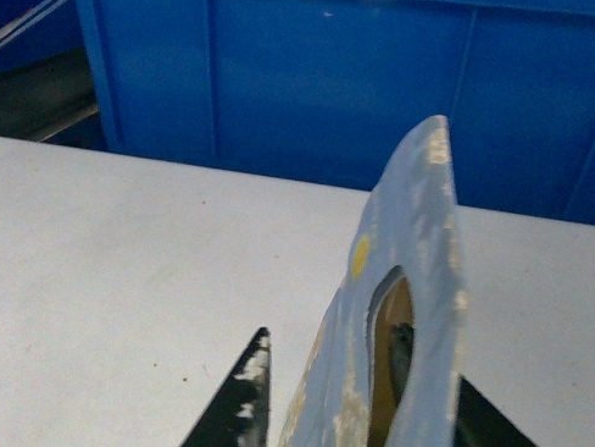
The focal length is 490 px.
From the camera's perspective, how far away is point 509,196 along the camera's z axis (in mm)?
382

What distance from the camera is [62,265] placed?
0.298 m

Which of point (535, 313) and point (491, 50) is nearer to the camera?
point (535, 313)

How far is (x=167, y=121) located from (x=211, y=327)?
230 mm

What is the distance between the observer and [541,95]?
336mm

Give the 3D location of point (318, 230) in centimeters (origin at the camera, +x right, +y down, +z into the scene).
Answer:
(1.4, 0.4, 31.7)

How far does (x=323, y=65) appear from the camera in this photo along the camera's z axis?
1.198 ft

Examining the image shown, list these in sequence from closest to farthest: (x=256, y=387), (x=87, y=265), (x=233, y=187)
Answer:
(x=256, y=387) < (x=87, y=265) < (x=233, y=187)

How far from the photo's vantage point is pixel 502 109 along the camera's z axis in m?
0.347

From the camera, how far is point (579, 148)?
1.144 ft

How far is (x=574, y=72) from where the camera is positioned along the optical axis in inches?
12.70

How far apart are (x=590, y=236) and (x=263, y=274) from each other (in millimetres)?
202

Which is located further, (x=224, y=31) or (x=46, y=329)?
(x=224, y=31)

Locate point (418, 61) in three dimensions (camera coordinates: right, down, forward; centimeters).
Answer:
(8.4, -11.2, 34.4)

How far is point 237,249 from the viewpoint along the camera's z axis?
0.307m

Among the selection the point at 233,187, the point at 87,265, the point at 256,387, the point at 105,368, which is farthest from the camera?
the point at 233,187

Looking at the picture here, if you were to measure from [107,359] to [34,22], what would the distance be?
1.038m

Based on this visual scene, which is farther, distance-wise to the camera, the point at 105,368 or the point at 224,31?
the point at 224,31

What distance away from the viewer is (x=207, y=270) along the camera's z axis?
0.294 meters

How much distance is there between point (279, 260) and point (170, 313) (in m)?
0.072

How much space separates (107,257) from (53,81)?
14.59 inches

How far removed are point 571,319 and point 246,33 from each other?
11.29 inches

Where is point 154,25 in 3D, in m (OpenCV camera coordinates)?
(-0.112, -0.155, 0.383)
